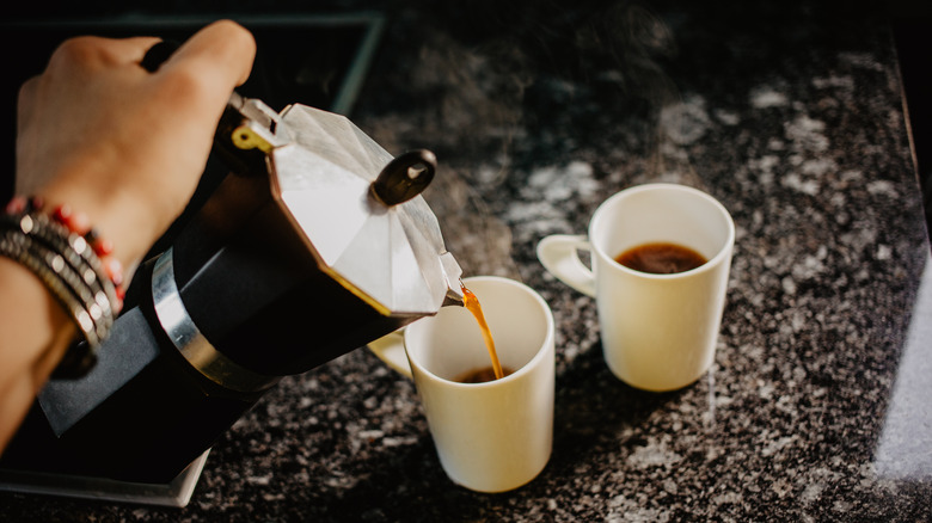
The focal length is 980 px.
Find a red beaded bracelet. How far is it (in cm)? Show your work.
Location: (81, 231)
Opposite edges: (14, 196), (124, 289)
Size in pixels = √((124 − 14)² + (289 − 196)²) = 144 px
True size ≈ 5.2 cm
Distance = focal length × true size ÷ size in pixels = 980 × 5.2 ÷ 144 = 35.4 cm
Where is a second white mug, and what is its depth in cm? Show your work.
Location: (645, 301)
Opposite edges: (638, 186), (667, 389)
Size in pixels = √((667 − 638)² + (389 − 186)²) = 205 px
True size ≈ 11.0 cm
Distance = focal length × true size ÷ size in pixels = 980 × 11.0 ÷ 205 = 52.6 cm
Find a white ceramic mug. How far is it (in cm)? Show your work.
Location: (485, 410)
Opposite edges: (478, 278), (495, 491)
Size in pixels = √((495 − 478)² + (491 − 278)²) = 214 px
True size ≈ 10.6 cm
Distance = focal length × true size ÷ size in pixels = 980 × 10.6 ÷ 214 = 48.5 cm
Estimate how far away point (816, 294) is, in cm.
58.7
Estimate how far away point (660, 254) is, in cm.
54.9
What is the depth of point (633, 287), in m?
0.493
